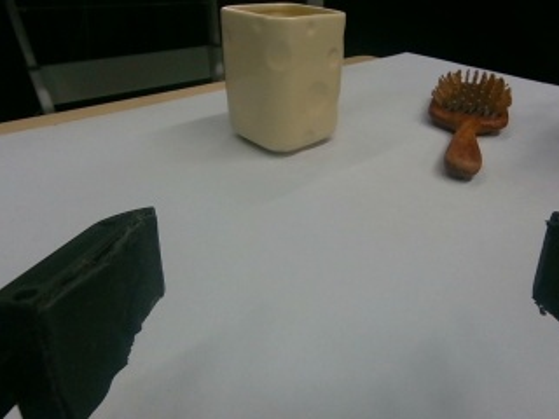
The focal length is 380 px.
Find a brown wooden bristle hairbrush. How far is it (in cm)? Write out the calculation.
Location: (470, 102)
Edge pixels: (432, 118), (498, 129)
Apparent span = √((498 − 432)² + (129 − 118)²) = 67 px
Actual span ≈ 6.6 cm
Depth = focal length × actual span / apparent span = 380 × 6.6 / 67 = 37.4 cm
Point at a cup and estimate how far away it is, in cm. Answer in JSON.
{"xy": [283, 37], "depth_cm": 27.7}
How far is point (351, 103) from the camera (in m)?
0.461
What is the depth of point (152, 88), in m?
1.726
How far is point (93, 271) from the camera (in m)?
0.064
